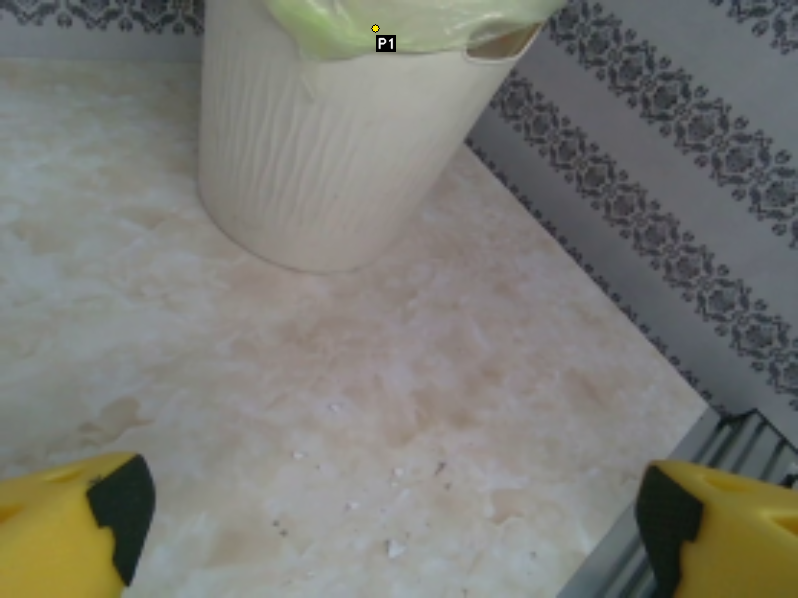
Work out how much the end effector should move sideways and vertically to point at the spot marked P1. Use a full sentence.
Getting the TCP in line with the spot marked P1 takes 1.1 centimeters left and 9.1 centimeters up.

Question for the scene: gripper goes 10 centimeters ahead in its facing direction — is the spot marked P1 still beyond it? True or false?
True

